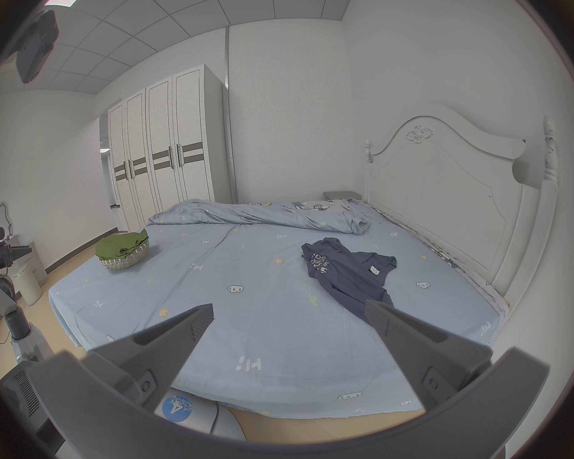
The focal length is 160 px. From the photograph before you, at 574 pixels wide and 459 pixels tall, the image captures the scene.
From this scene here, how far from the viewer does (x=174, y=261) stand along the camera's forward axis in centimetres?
63.7

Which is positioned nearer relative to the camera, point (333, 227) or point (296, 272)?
point (296, 272)

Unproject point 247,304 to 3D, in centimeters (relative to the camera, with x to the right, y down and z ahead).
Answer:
(-11.3, 21.4, 43.1)

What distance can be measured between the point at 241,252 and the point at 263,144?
64.05 inches

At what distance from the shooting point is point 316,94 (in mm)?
1590

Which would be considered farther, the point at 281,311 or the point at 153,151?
the point at 153,151

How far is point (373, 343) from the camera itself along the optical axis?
0.291 metres

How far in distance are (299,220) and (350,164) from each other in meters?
1.433

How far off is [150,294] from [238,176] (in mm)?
1826

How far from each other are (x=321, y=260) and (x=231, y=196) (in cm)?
178.6

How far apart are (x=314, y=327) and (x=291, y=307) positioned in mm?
89

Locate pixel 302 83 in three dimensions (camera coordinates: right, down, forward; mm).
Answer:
(189, -1765, 1542)

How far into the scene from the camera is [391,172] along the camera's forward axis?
1.006m

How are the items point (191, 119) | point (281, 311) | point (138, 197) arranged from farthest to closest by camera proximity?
point (138, 197) > point (191, 119) > point (281, 311)

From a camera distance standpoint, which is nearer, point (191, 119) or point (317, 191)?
point (191, 119)

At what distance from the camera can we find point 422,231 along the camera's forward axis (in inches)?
29.37

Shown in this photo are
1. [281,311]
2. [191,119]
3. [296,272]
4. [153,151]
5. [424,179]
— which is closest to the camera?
[281,311]

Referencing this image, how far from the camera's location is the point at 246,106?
1.672m

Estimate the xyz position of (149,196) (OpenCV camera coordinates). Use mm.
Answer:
(-1670, -399, 1579)

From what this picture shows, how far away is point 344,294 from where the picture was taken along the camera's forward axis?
1.364ft

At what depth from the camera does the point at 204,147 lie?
4.576 feet

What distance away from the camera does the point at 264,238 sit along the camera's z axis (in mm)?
842

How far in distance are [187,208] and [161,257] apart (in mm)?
792
